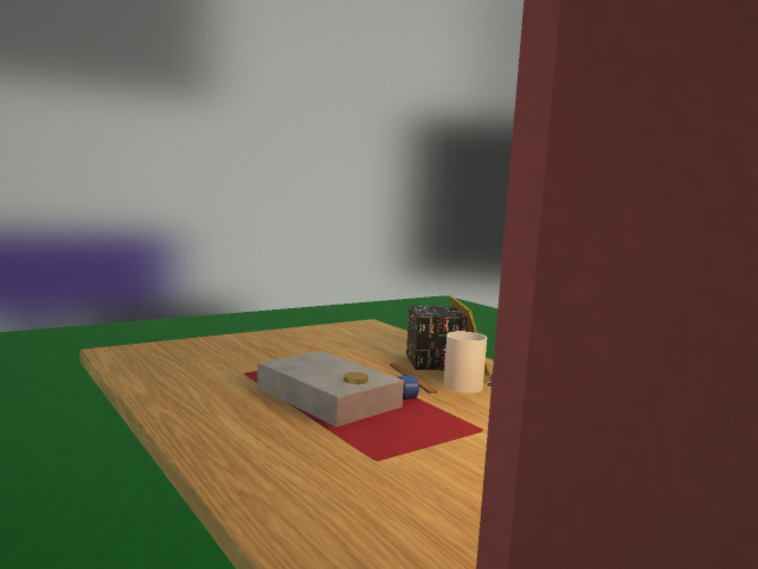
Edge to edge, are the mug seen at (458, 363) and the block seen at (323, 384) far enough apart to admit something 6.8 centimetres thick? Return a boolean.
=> true
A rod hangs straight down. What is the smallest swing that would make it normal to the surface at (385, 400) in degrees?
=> 90
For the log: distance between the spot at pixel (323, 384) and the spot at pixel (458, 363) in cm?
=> 26.8
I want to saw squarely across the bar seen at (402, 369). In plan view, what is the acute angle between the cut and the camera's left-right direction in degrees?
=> 23
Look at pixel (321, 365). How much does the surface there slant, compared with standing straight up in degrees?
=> 90
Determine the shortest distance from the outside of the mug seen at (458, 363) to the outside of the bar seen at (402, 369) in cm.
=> 3.0
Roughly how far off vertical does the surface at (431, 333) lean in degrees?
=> 0
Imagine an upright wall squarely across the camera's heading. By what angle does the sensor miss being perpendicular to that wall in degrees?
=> 81
